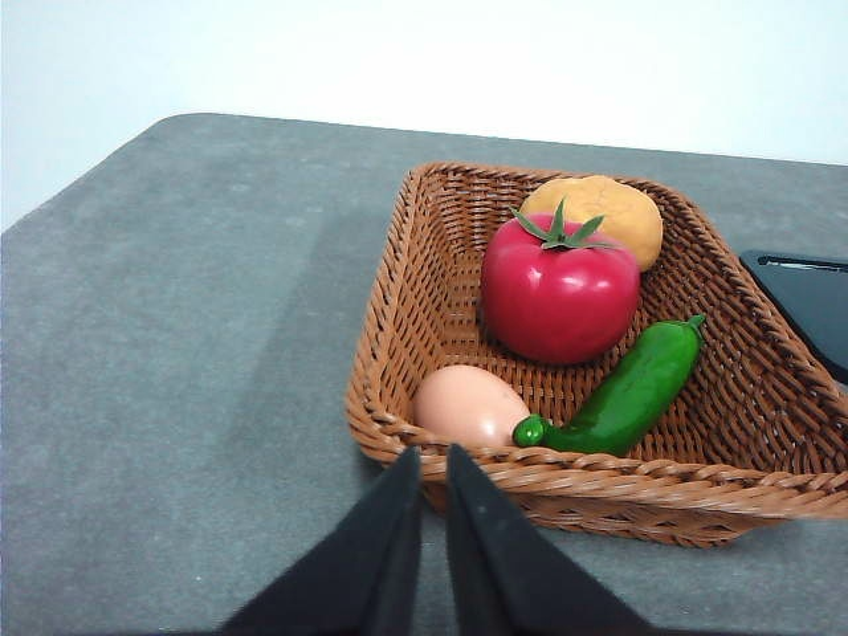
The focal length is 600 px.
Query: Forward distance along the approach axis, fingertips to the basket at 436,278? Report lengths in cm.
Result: Approx. 24.6 cm
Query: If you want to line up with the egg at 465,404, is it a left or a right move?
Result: Right
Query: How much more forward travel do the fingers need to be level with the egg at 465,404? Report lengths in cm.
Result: Approx. 10.9 cm
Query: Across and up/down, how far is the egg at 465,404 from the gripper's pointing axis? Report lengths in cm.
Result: Right: 1.2 cm, down: 4.6 cm
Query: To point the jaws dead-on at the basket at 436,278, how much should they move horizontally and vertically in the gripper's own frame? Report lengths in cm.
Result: Right: 0.1 cm, down: 3.4 cm
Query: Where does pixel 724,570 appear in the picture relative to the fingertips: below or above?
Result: Below
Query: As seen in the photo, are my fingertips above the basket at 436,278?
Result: No
